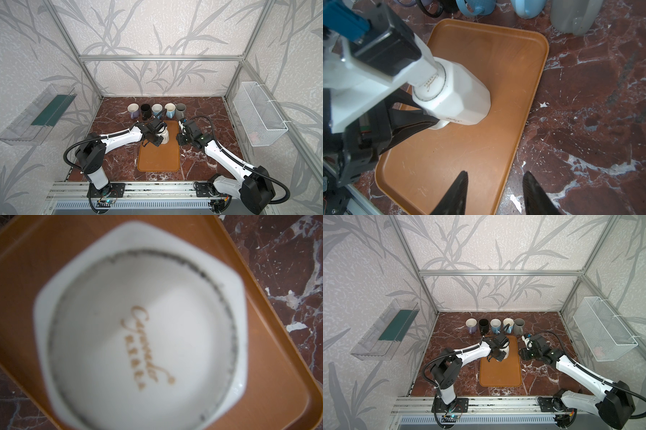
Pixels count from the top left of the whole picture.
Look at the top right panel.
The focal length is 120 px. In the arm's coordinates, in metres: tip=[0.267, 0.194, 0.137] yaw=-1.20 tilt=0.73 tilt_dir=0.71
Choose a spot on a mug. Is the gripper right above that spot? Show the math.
Mug: at (459, 98)
Where the gripper would land: (512, 154)
Gap right in the image ≈ -0.051 m
Gap up in the image ≈ 0.071 m
Image right, in the arm's axes = (cos(yaw), sin(yaw)) = (cos(-1.20), sin(-1.20)) = (0.362, -0.932)
Image up, in the arm's axes = (-sin(yaw), cos(yaw)) = (0.932, 0.362)
Move = gap right × image right + gap up × image up = -0.051 × (0.362, -0.932) + 0.071 × (0.932, 0.362) = (0.048, 0.073) m
Goal = tip + move = (0.267, 0.194) + (0.048, 0.073) = (0.315, 0.267) m
Distance to move = √(0.048² + 0.073²) = 0.087 m
Lined up (within 0.02 m)? 0.087 ≥ 0.02, so no
